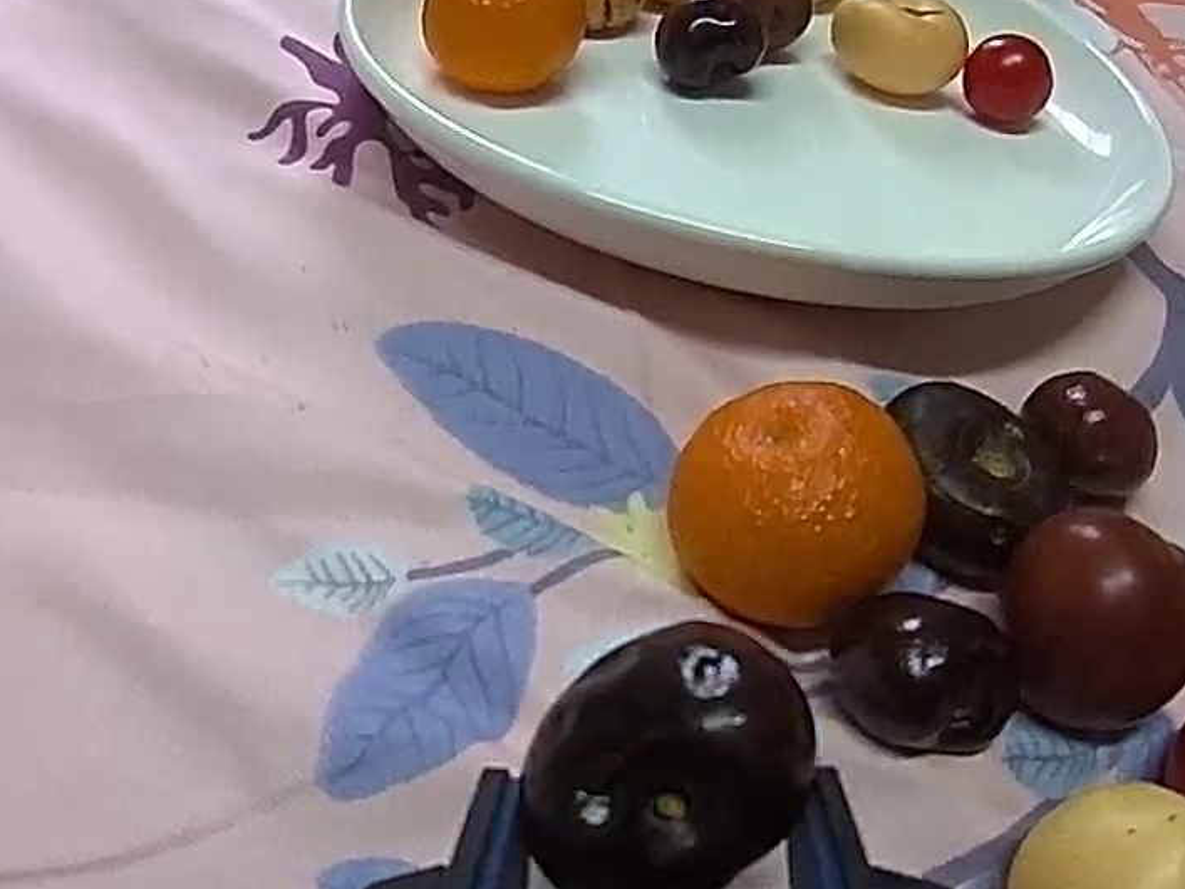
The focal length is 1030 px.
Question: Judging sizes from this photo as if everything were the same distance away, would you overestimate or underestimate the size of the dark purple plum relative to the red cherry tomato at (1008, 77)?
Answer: overestimate

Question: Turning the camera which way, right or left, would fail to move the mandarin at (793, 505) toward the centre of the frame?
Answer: left

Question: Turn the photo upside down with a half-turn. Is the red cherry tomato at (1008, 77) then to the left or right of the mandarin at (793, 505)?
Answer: left

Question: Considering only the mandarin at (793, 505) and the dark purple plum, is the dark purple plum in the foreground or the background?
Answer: the foreground

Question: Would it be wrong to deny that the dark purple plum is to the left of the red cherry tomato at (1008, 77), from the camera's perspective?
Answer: yes

